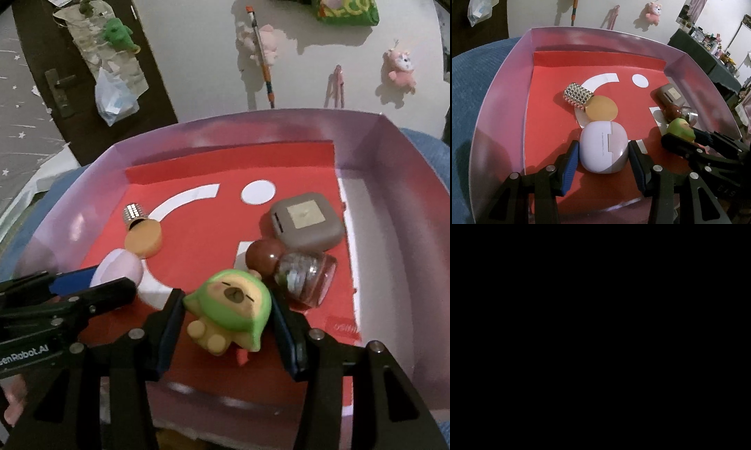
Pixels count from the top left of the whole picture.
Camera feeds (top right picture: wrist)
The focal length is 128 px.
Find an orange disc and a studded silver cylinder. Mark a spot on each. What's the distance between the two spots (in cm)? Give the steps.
Orange disc: at (602, 107), depth ≈ 14.2 cm
Studded silver cylinder: at (578, 96), depth ≈ 13.9 cm
Difference across the image ≈ 3.0 cm
Depth difference = 14.2 - 13.9 = 0.3 cm
Straight-line distance = sqrt(difference across the image^2 + depth difference^2) = sqrt(3.0^2 + 0.3^2) = 3.0 cm
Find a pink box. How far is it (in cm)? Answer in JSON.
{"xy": [501, 95], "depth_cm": 7.9}
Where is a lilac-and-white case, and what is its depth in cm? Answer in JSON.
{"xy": [604, 149], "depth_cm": 10.5}
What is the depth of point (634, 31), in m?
1.127
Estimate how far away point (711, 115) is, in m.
0.183
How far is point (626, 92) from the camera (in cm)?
19.1
